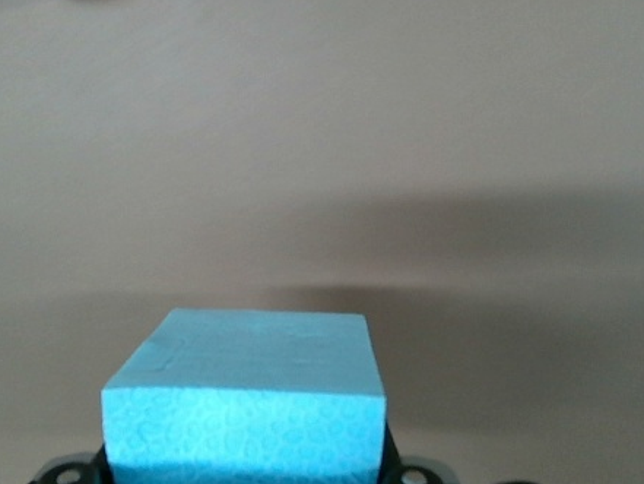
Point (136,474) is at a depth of 0.122 metres.
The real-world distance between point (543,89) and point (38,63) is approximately 0.228 metres.
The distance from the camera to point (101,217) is 0.267 metres.
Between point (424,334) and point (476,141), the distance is 0.091 metres.
